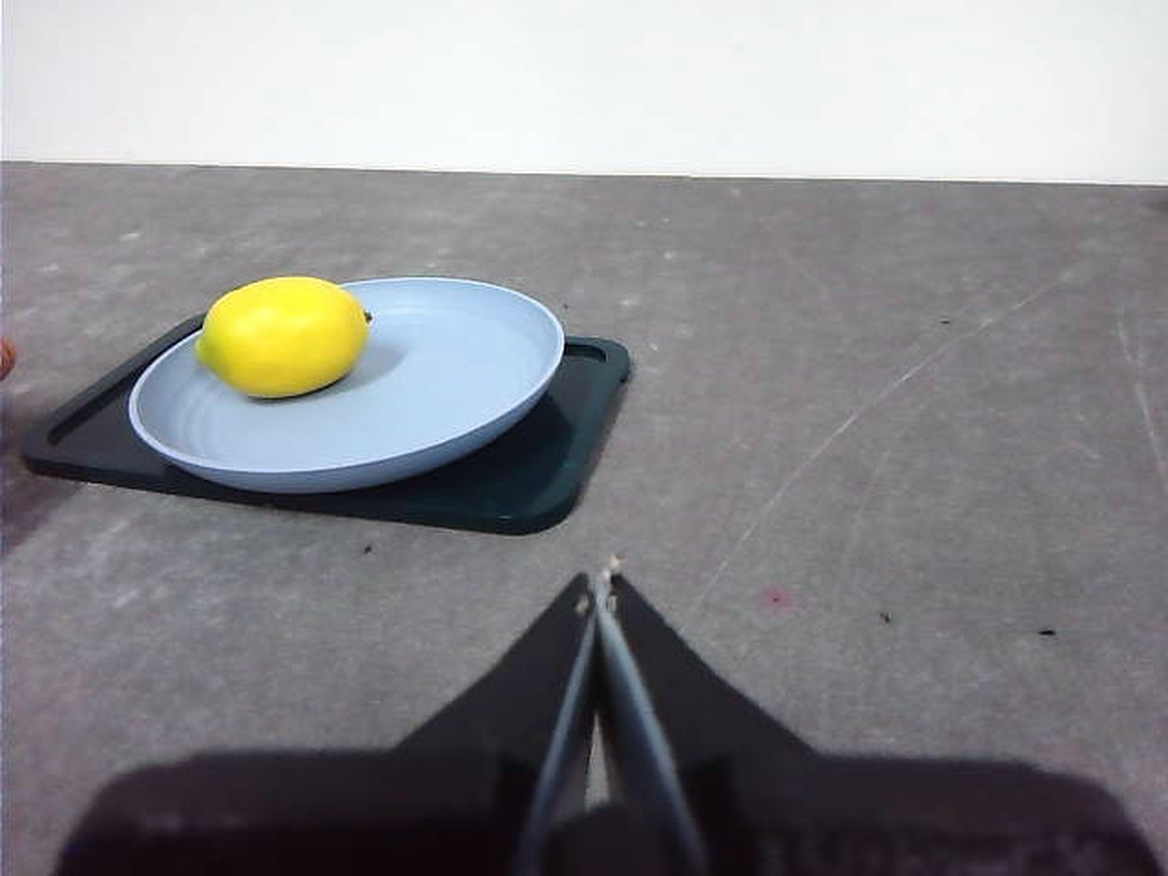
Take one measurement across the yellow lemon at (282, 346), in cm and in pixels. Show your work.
Physical size: about 5.8 cm
Edges: (282, 278), (282, 396)
Size in pixels = 396 - 278 = 118 px
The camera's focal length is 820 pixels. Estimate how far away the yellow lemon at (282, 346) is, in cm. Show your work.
Distance from the camera = focal length * physical size / size in pixels = 820 * 5.8 / 118 = 40.3 cm
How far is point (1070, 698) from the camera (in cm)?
25.8
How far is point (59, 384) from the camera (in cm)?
45.2
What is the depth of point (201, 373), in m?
0.413
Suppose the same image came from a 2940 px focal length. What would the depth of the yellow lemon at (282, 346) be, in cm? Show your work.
Distance from the camera = focal length * physical size / size in pixels = 2940 * 5.8 / 118 = 144.5 cm
